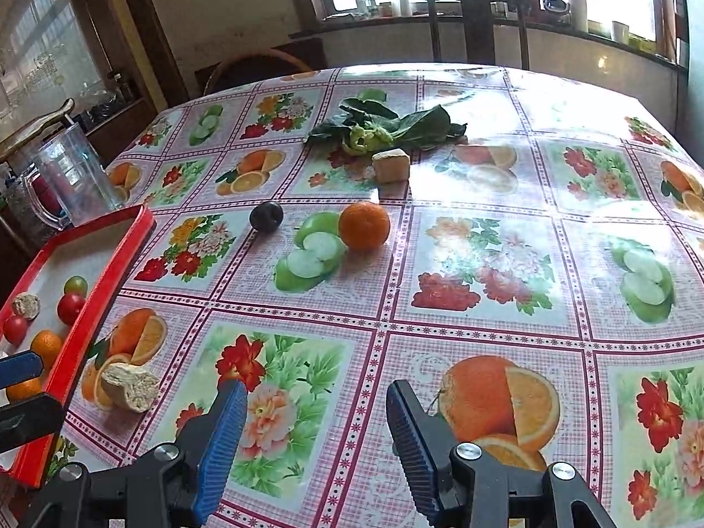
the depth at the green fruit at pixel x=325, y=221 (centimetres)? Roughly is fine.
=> 27cm
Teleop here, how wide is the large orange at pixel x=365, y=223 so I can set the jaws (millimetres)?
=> 35mm
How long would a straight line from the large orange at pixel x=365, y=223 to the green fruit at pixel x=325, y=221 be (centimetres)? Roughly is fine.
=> 6cm
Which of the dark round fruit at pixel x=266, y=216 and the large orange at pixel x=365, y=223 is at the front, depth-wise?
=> the large orange
